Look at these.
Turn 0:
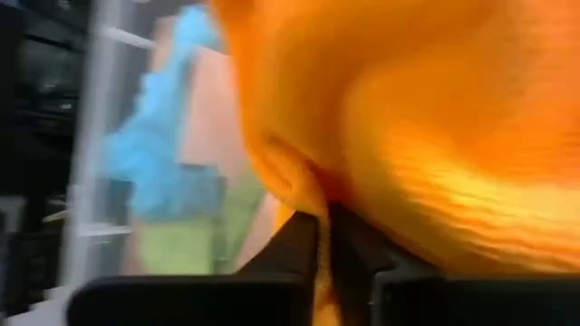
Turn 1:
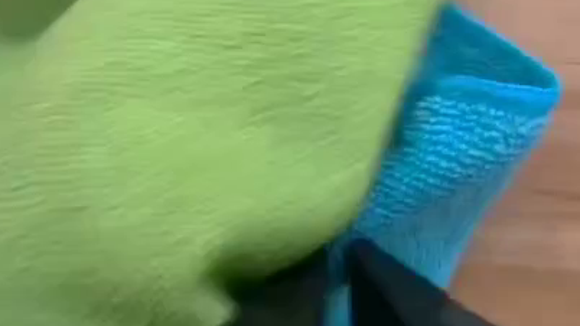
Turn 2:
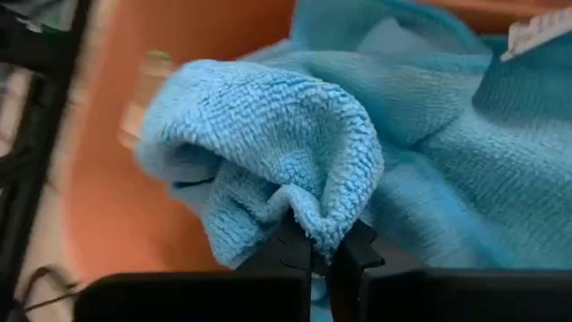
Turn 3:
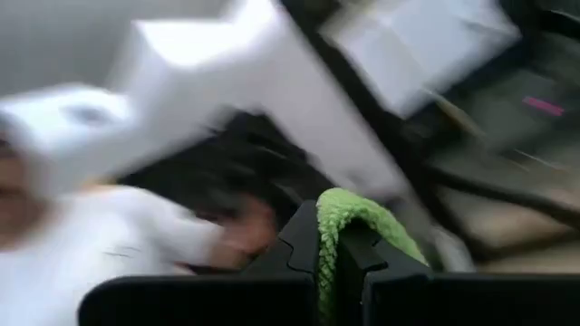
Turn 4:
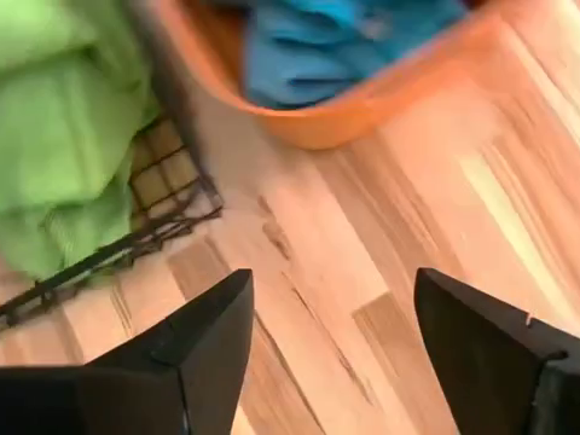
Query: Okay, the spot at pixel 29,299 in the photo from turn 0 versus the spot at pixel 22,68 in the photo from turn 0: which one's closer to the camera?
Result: spot at pixel 29,299 in the photo from turn 0
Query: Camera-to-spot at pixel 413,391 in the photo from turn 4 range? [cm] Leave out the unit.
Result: 26.5
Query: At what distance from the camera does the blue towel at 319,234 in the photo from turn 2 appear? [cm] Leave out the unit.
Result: 7.7
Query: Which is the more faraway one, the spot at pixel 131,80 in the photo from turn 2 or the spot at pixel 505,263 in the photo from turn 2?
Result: spot at pixel 131,80 in the photo from turn 2
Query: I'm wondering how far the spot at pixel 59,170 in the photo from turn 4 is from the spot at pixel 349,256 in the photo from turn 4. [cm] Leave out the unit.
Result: 19.5
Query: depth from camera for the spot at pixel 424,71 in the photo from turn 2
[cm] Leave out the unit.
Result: 9.8
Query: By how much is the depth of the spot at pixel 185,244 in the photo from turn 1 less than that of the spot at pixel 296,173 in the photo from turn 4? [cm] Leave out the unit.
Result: 20.8
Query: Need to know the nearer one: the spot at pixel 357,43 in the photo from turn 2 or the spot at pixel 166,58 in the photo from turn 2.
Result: spot at pixel 357,43 in the photo from turn 2
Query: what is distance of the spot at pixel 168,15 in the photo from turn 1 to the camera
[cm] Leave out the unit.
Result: 10.2
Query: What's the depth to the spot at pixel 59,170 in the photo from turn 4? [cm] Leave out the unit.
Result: 23.9
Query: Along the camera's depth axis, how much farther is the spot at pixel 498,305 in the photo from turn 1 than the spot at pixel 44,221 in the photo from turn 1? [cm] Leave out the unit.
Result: 4.8
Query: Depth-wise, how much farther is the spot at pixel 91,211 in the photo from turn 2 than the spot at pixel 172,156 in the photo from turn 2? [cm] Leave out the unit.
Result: 5.5
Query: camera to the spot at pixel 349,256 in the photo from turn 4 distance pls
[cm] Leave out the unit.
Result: 28.3
